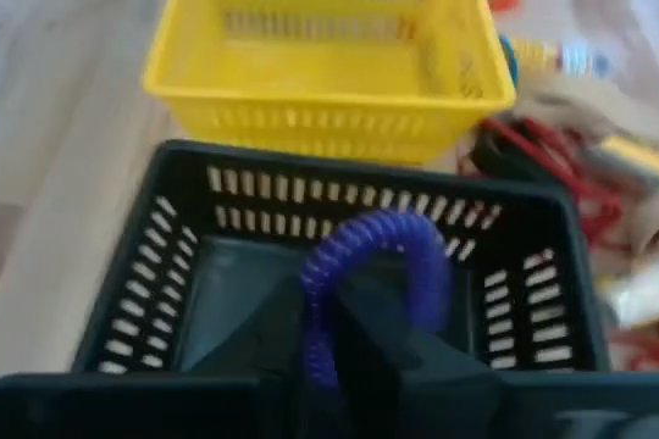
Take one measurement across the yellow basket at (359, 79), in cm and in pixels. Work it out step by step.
Real span ≈ 14.5 cm
Opposite edges: (144, 81), (510, 81)
Span in pixels = 510 − 144 = 366 px
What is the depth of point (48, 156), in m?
0.212
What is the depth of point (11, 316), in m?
0.173
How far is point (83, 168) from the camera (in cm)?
20.9
